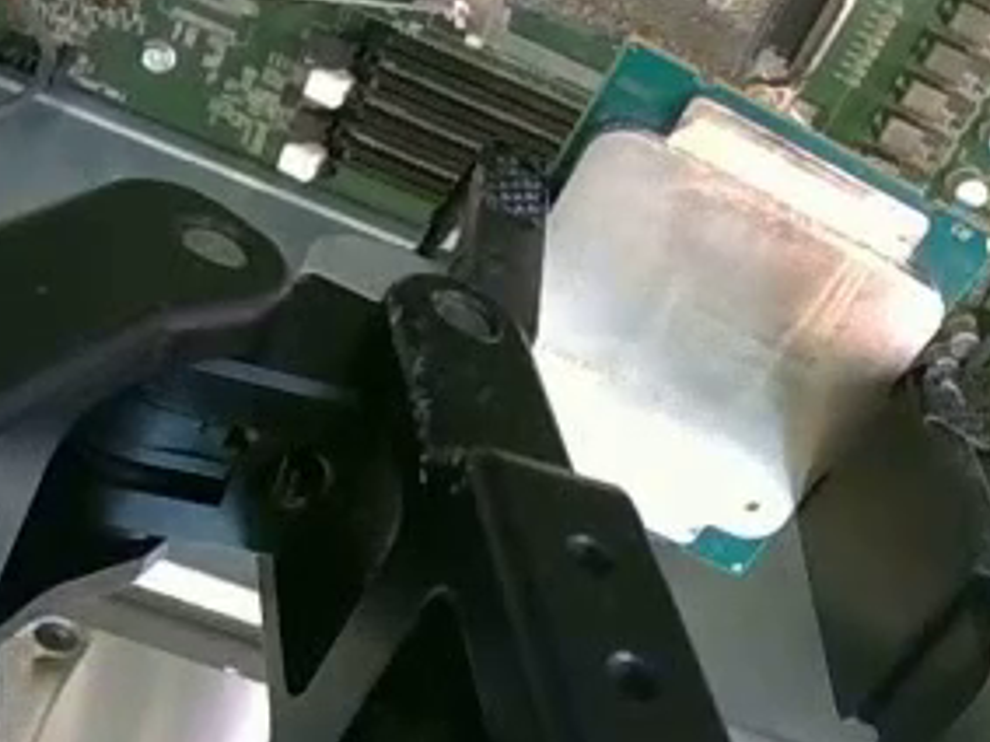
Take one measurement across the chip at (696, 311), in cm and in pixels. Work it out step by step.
Real size ≈ 4.0 cm
Opposite edges: (545, 224), (863, 407)
Size in pixels = sqrt((863 - 545)^2 + (407 - 224)^2) = 367 px
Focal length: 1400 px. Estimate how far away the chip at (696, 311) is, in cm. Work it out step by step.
Depth = focal length * real size / size in pixels = 1400 * 4.0 / 367 = 15.3 cm
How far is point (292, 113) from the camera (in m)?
0.337
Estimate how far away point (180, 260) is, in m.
0.099
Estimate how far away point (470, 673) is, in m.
0.081
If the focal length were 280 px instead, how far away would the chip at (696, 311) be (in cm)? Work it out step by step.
Depth = focal length * real size / size in pixels = 280 * 4.0 / 367 = 3.1 cm
